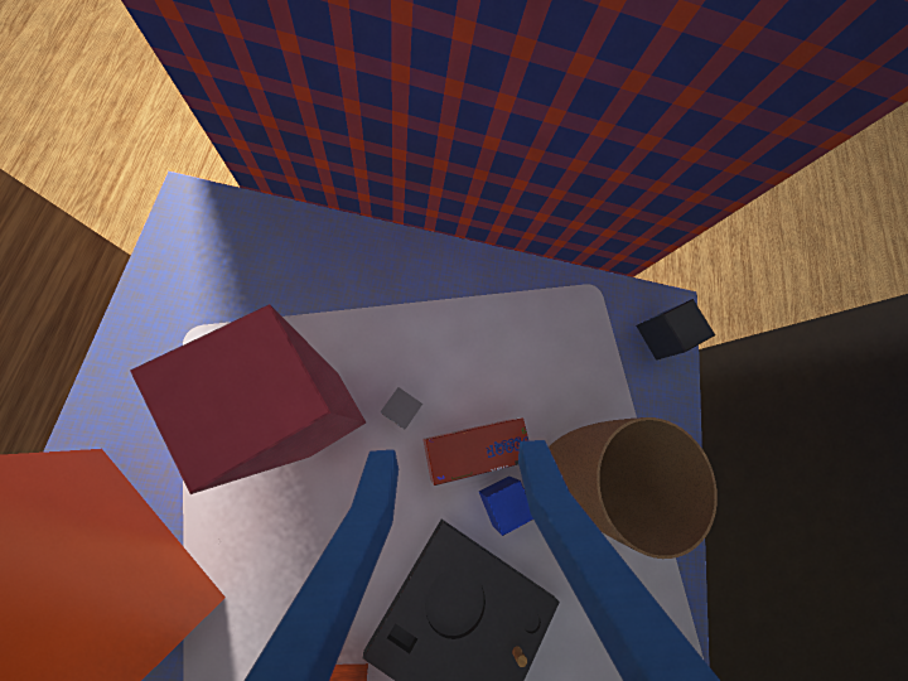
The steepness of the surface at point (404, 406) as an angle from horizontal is 0 degrees.
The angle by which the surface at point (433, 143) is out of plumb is 0 degrees.
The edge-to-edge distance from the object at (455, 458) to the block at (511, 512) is 13 millimetres.
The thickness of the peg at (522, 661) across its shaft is 8 millimetres.
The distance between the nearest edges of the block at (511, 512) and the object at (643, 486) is 24 millimetres.
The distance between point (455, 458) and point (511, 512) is 64 millimetres.
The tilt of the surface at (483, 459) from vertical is 90 degrees.
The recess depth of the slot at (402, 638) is 9 millimetres.
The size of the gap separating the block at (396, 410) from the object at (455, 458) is 19 millimetres.
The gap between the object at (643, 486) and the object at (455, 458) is 14 millimetres.
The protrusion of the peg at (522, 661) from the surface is 12 millimetres.
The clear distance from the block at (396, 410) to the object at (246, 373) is 15 millimetres.
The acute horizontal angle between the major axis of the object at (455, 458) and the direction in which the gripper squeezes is 8 degrees.
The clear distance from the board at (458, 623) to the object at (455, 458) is 33 millimetres.
